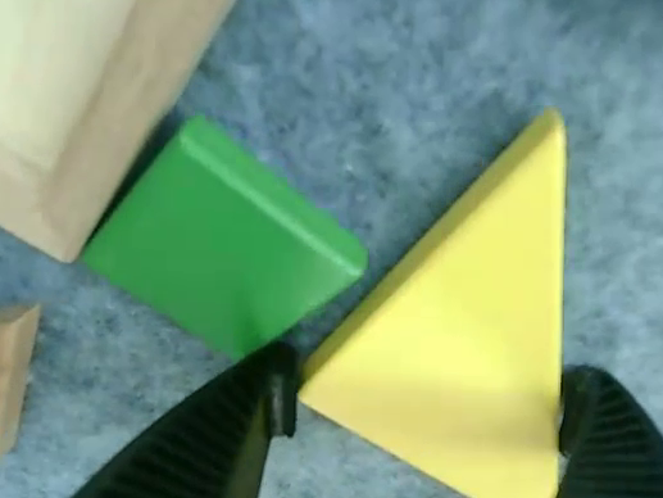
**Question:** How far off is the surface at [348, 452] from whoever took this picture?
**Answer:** The camera is 13.2 cm from the surface at [348, 452].

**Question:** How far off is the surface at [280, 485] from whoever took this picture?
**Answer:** The camera is 14.1 cm from the surface at [280, 485].

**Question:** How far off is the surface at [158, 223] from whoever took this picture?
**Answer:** The camera is 9.4 cm from the surface at [158, 223].

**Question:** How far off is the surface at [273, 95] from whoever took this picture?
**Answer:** The camera is 9.0 cm from the surface at [273, 95].

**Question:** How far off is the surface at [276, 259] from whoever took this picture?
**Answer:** The camera is 9.5 cm from the surface at [276, 259].

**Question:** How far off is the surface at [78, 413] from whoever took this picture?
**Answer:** The camera is 13.5 cm from the surface at [78, 413].

